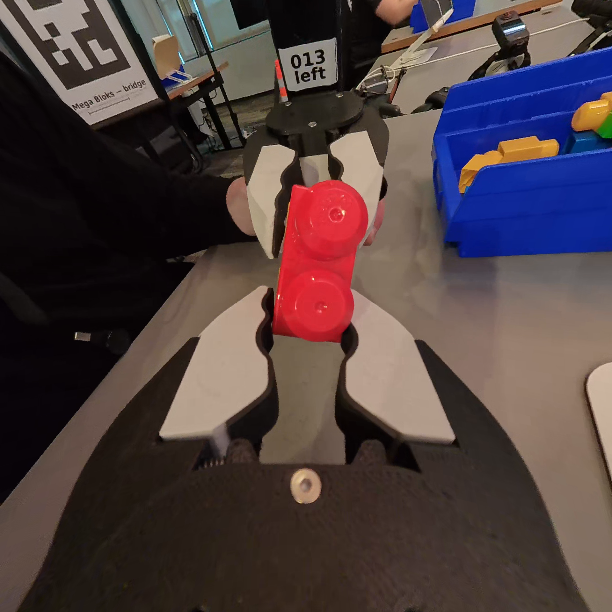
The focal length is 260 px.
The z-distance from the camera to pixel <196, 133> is 2831 millimeters.
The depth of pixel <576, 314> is 207 millimeters.
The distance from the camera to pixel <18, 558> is 198 millimeters.
